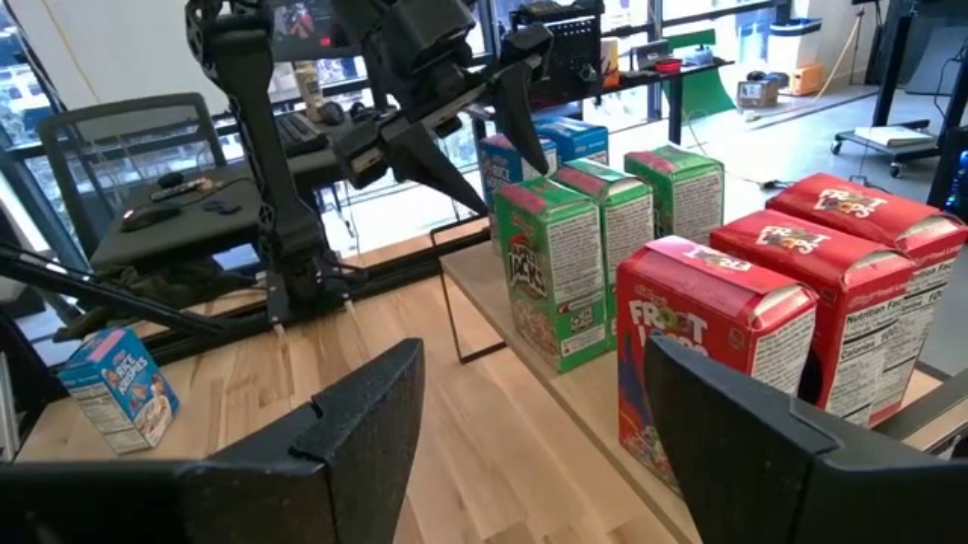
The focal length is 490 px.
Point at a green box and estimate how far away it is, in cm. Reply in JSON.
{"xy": [549, 225], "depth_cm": 29.9}
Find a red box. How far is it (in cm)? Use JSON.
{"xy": [720, 302], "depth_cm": 19.4}
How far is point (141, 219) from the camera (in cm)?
108.5
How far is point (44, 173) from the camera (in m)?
2.949
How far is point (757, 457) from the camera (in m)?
0.067
